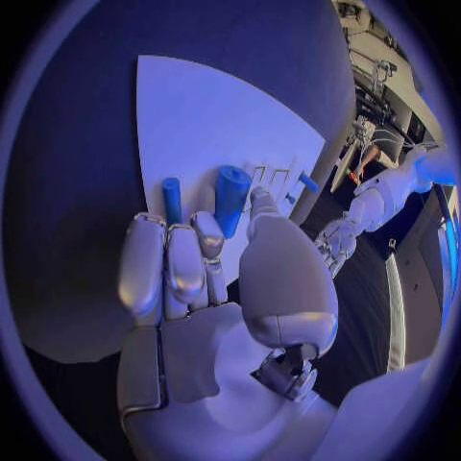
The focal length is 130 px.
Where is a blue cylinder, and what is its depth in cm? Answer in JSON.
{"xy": [232, 182], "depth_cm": 11.1}
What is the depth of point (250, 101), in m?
0.098
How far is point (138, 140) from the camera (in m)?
0.068
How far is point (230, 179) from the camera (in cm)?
11.1
